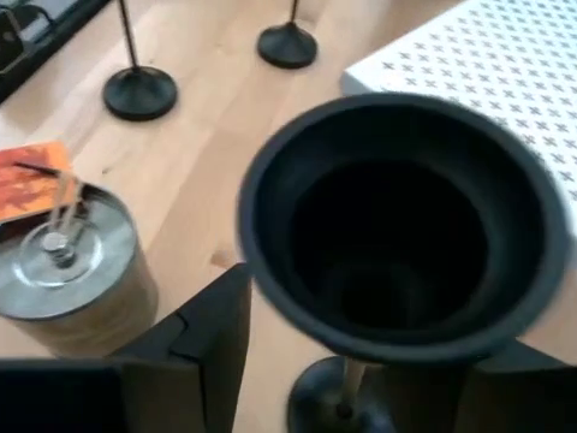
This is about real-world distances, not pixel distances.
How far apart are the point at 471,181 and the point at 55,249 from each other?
0.181 meters

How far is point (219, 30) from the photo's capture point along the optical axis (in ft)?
1.425

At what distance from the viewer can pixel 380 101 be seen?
69 mm

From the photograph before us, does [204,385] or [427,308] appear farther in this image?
[427,308]

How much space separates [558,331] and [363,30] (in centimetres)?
37.3

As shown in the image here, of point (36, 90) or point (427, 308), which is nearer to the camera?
point (427, 308)

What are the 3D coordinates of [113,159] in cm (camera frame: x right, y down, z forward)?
(-14.7, -4.8, 32.0)

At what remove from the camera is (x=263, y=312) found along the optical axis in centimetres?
27.0

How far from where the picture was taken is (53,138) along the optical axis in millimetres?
323

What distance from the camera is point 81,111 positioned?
34.4 centimetres

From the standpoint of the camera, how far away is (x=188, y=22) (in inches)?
17.12

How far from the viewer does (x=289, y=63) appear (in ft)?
1.347

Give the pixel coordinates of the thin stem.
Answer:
(348, 375)

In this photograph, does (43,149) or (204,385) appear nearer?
(204,385)

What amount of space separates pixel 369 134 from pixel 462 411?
49 mm

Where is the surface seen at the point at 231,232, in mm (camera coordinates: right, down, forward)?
(-44, 12, 299)

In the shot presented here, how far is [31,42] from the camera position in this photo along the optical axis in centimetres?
37.6

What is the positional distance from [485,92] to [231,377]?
0.676ft
